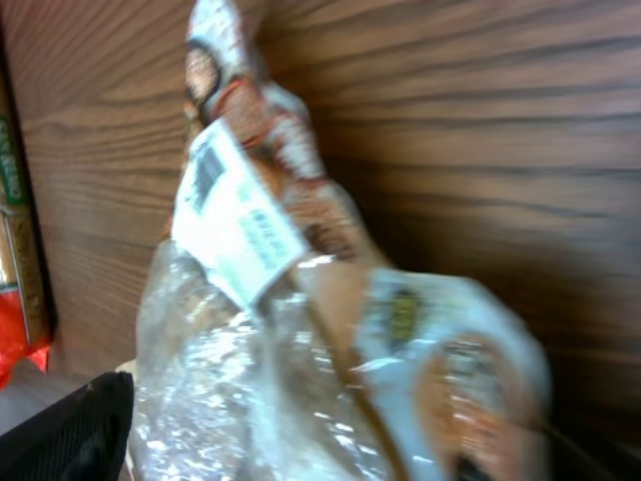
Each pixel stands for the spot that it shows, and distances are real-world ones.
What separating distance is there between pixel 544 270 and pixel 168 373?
10.1 cm

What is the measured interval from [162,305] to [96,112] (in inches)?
5.40

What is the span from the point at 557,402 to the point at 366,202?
2.42 inches

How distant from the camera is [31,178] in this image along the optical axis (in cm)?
30.2

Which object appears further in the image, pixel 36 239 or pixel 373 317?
pixel 36 239

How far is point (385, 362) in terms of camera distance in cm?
7.9

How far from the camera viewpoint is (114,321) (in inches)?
9.21

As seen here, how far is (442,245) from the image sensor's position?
4.02 inches

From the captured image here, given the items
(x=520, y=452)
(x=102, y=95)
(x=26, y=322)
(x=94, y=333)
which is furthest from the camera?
(x=26, y=322)

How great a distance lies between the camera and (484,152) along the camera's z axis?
0.305 feet

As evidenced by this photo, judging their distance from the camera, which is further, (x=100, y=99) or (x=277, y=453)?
(x=100, y=99)

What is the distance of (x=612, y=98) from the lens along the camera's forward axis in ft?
0.254

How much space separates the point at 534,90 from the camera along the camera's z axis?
8.5 cm

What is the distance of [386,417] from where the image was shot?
0.258 feet

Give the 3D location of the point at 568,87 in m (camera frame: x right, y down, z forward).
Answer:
(0.046, -0.028, 0.082)

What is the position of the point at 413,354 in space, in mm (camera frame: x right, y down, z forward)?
(16, 20, 77)

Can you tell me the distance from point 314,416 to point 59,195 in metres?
0.254
